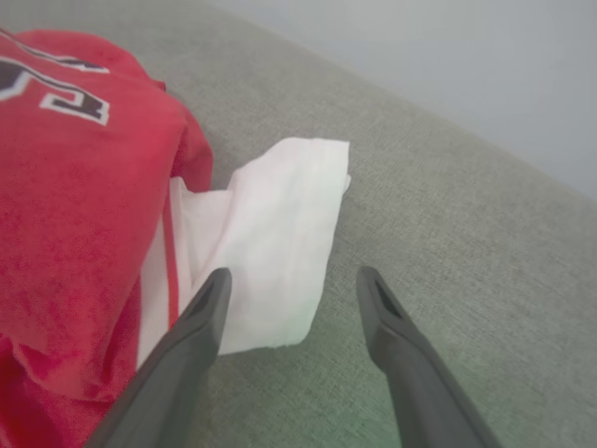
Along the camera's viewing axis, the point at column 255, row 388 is 140 millimeters out.
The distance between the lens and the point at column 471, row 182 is 225 millimeters.
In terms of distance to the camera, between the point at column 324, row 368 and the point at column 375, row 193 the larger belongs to the point at column 375, row 193.
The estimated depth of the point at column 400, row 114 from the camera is 259 millimeters.
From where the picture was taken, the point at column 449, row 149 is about 241 millimeters away.
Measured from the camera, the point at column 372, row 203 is 200 millimeters away.
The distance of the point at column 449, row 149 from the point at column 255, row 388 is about 215 millimeters.
